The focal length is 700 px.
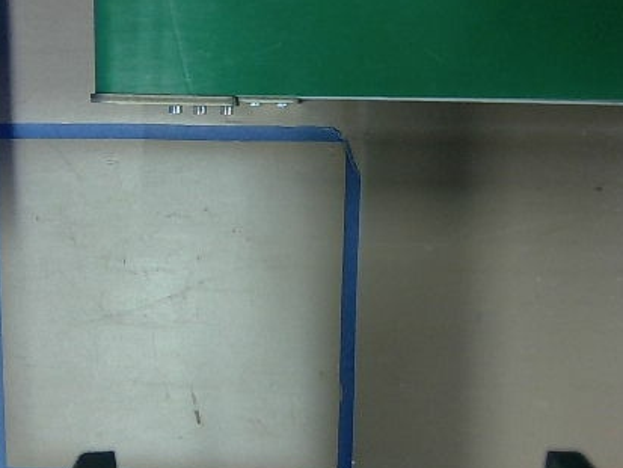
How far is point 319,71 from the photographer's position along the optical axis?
377 millimetres

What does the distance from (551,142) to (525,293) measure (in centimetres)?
10.1

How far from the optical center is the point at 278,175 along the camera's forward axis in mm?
456

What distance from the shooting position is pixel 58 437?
48.0 centimetres

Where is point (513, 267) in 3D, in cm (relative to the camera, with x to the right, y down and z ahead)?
(13.3, 2.2, 47.0)

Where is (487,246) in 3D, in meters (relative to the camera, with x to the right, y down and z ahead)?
(0.116, 0.008, 0.467)

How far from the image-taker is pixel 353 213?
461 mm

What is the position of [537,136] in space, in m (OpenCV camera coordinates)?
(0.146, -0.063, 0.456)

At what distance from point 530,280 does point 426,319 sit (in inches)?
2.88

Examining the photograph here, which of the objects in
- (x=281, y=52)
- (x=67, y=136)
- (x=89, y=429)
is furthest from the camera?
(x=89, y=429)

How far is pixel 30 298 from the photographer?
464 mm

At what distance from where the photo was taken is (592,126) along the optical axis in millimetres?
456

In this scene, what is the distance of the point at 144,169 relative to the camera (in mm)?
453

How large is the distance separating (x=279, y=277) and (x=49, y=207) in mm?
159

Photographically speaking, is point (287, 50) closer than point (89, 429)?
Yes

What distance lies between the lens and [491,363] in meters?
0.480

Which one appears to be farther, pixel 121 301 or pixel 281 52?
pixel 121 301

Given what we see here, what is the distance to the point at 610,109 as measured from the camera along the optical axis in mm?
454

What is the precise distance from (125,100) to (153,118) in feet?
0.227

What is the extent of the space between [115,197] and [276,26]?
16.3 cm

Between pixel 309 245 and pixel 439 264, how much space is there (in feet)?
0.285

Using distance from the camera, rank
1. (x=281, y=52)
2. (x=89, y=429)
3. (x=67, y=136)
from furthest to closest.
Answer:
(x=89, y=429) > (x=67, y=136) > (x=281, y=52)

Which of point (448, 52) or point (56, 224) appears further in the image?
point (56, 224)
